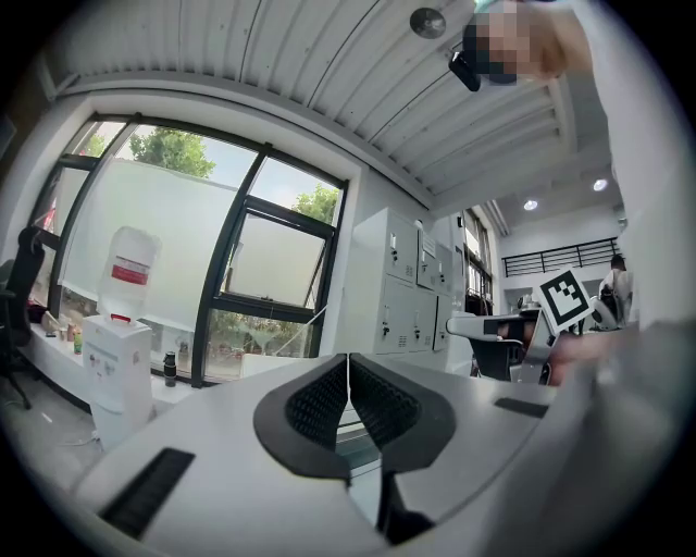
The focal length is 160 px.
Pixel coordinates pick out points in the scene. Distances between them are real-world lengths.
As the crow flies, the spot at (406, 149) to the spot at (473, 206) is 4 feet.
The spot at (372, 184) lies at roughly 5 feet from the camera.
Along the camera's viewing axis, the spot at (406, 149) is 5 feet out.
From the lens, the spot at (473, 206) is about 6 feet away.
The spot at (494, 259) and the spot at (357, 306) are 21 feet apart.
